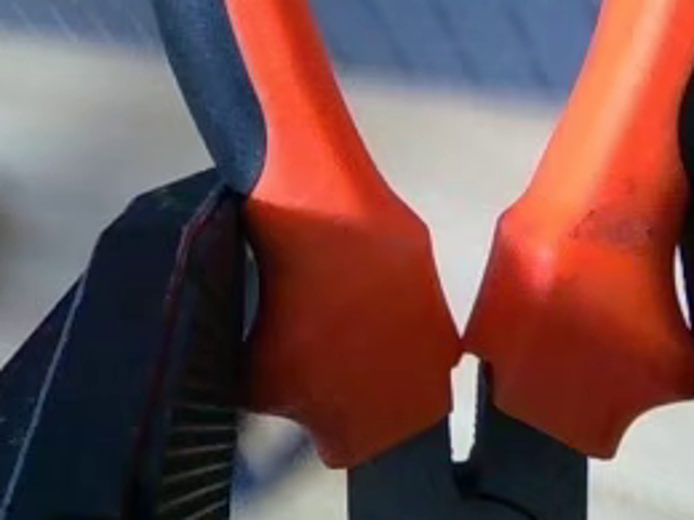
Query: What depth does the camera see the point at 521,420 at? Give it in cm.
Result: 9.0 cm
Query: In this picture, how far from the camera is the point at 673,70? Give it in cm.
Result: 8.3 cm
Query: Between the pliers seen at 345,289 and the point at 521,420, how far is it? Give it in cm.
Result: 1.9 cm
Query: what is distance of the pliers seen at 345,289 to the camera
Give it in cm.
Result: 8.6 cm
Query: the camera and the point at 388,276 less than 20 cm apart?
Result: yes
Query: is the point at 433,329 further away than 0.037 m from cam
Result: yes
